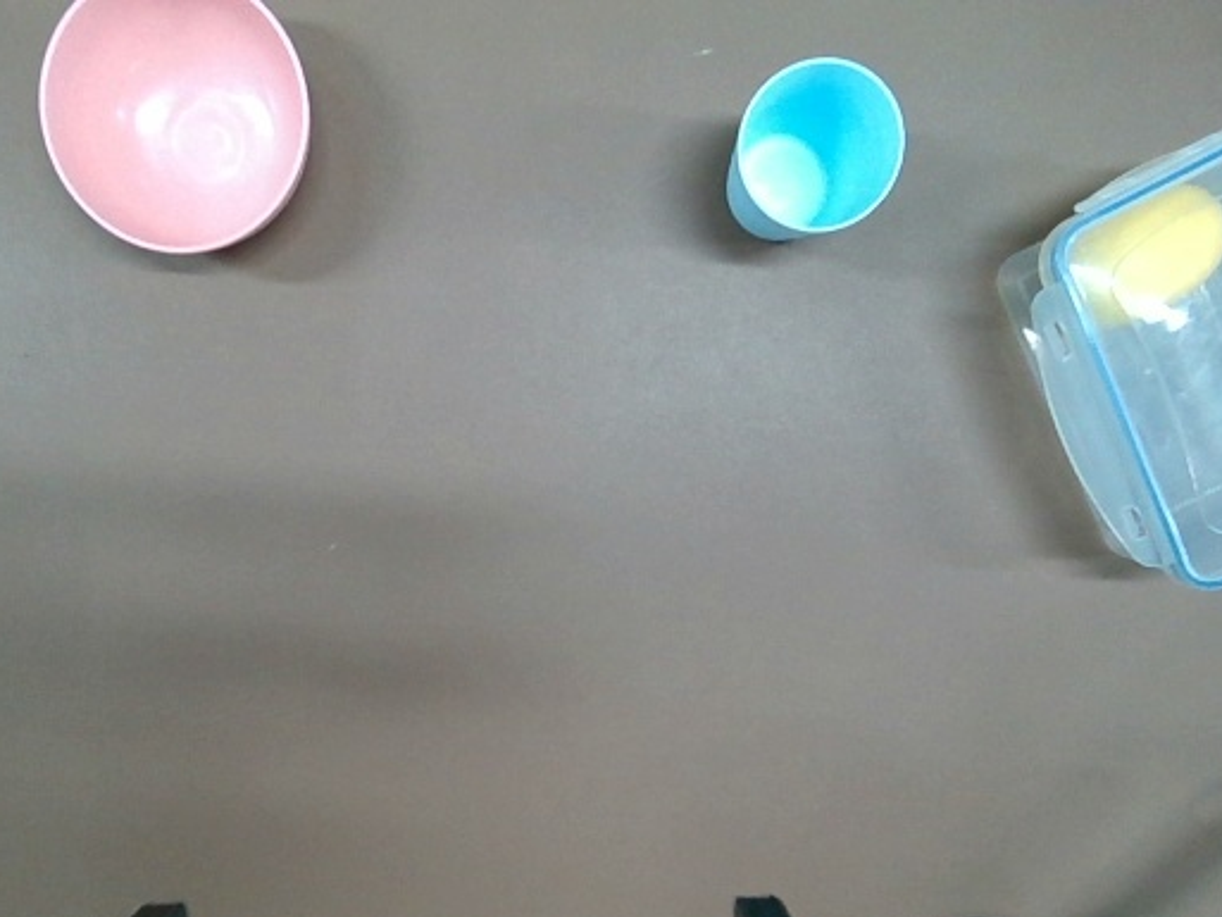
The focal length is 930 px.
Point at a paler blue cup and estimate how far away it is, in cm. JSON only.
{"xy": [820, 144], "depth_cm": 48.4}
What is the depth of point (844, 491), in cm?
53.0
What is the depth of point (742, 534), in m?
0.54
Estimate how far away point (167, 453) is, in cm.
53.4
